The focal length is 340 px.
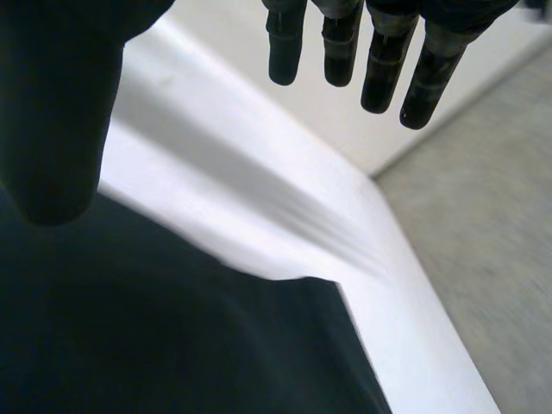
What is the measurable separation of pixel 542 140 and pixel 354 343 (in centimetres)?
55.9

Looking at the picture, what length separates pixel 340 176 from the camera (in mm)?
689

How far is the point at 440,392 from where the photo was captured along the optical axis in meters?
0.397

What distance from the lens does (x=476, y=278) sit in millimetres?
592

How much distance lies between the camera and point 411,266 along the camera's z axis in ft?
2.081

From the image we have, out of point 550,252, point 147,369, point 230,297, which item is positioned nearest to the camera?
point 147,369

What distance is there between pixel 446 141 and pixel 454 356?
0.476m

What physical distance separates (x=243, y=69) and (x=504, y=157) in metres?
0.529

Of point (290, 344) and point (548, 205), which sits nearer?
point (290, 344)

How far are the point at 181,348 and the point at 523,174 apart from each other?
67.1 centimetres

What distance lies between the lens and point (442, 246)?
66.7 centimetres

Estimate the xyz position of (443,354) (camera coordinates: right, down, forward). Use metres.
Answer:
(0.243, 0.213, 0.479)

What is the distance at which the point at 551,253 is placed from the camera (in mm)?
528

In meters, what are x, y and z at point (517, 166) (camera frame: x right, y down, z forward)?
(0.454, -0.071, 0.624)

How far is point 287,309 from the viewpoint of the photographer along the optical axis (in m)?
0.288

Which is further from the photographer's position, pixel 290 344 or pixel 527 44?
pixel 527 44

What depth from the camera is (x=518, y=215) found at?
1.925 feet

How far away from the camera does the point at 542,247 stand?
1.772 ft

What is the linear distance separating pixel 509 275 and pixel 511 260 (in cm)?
2.7

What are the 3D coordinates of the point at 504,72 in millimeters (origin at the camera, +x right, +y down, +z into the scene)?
(499, -284, 726)

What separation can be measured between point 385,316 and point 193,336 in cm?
30.4

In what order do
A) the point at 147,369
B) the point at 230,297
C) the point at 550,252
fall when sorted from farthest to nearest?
the point at 550,252 → the point at 230,297 → the point at 147,369

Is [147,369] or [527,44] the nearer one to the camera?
[147,369]
